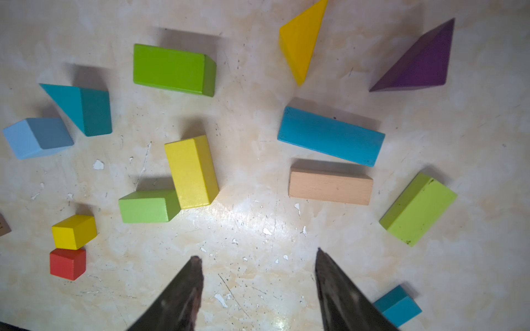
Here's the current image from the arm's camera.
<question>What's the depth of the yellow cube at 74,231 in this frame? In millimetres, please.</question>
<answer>Around 200 millimetres</answer>
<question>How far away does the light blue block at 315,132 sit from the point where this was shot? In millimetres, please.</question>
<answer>Around 165 millimetres</answer>
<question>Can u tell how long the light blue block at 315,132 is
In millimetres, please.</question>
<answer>Around 90 millimetres</answer>
